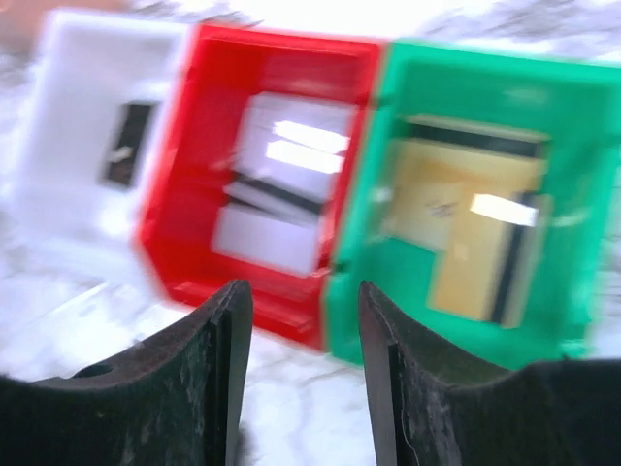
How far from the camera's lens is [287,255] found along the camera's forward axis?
0.986ft

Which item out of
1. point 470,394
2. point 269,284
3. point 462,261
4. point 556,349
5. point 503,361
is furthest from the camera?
point 269,284

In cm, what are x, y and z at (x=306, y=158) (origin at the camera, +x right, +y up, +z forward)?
(-0.3, 5.3, 30.0)

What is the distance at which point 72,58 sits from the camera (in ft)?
1.008

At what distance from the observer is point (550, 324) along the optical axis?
223mm

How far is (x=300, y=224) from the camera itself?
0.299 m

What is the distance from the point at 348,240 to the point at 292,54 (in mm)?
115

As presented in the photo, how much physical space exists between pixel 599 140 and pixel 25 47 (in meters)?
0.465

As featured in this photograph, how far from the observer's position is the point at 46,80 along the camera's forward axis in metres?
0.296

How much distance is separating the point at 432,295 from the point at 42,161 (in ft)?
0.961

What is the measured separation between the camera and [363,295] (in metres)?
0.132

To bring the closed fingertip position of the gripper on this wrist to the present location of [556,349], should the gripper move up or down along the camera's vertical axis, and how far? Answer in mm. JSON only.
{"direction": "down", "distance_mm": 39}

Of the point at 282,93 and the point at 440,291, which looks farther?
the point at 282,93

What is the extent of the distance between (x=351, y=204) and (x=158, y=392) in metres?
0.161

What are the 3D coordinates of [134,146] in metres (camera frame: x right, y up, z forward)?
(-0.145, 0.071, 0.348)

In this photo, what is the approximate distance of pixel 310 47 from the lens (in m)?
0.232

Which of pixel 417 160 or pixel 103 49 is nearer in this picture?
pixel 417 160

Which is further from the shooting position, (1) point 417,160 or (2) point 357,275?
(1) point 417,160

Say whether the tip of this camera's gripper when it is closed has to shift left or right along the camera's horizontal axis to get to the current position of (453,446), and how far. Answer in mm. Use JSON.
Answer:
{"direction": "right", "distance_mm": 21}

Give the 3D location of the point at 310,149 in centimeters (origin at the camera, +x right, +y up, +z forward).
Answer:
(0.0, 6.0, 29.9)

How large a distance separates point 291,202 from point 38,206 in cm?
18.8

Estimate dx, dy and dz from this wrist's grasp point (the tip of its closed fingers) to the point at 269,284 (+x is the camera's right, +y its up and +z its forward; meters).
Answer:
(-0.027, -0.017, 0.147)

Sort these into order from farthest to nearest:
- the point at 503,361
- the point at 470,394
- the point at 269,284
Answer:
the point at 269,284 → the point at 503,361 → the point at 470,394

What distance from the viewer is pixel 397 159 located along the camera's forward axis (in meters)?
0.279

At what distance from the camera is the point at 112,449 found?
2.23 inches

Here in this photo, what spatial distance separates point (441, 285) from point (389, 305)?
0.168 m

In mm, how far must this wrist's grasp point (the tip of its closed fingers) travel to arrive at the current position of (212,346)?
56
